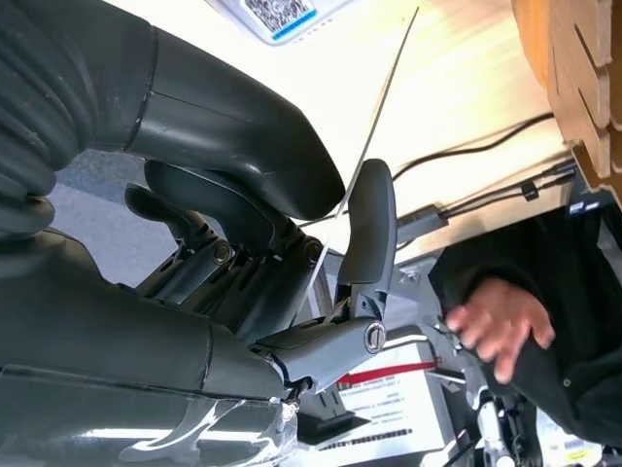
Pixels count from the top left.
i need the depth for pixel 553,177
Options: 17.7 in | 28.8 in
17.7 in
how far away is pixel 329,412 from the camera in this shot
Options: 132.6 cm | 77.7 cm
132.6 cm
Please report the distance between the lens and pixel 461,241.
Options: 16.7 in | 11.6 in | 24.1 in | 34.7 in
24.1 in
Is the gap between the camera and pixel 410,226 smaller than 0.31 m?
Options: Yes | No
No
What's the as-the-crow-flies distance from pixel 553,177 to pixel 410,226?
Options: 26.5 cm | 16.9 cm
16.9 cm
